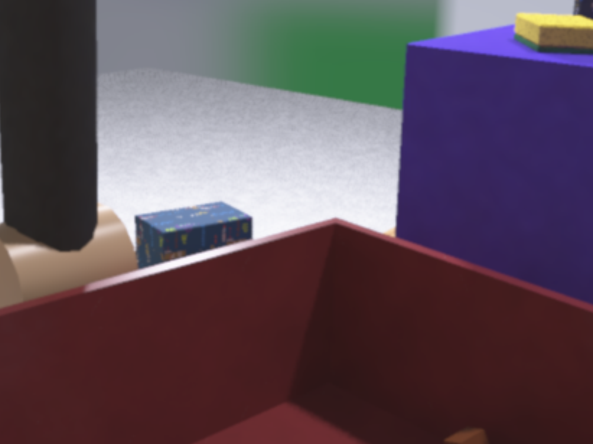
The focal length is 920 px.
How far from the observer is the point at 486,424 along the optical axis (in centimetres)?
76.7

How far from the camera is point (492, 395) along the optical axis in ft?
2.480

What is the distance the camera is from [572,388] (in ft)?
2.282

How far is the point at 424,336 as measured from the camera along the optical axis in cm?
80.0

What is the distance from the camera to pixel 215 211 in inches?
35.29
